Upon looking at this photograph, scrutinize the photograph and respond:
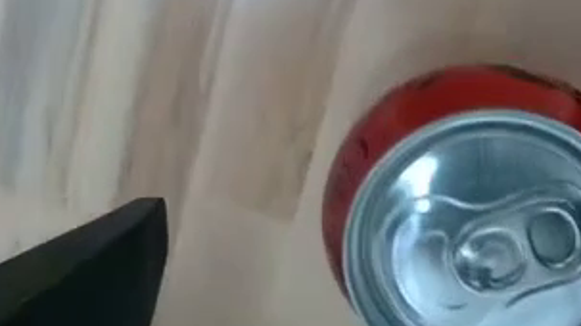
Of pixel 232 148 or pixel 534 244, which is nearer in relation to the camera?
pixel 534 244

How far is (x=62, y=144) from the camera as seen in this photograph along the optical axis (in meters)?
0.260

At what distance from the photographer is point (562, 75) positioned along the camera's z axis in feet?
0.742

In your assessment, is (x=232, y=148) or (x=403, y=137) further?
(x=232, y=148)

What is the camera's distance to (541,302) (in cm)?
12.3

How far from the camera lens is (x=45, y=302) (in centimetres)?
7.3

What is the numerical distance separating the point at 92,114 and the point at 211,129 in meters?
0.049

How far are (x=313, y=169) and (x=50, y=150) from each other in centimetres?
10.9

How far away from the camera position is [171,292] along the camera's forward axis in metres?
0.271

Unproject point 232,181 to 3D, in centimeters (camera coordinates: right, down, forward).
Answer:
(-2.3, 0.7, 25.5)

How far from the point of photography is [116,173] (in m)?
0.260

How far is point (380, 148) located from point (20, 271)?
7.0cm

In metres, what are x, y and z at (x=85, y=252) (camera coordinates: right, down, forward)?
(-0.027, 0.011, 0.083)

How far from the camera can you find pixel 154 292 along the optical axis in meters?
0.107

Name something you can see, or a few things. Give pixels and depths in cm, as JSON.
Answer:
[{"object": "round aluminium lid", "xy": [488, 246], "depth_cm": 12.1}]

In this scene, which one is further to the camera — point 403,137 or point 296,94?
point 296,94

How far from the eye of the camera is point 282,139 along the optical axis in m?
0.247
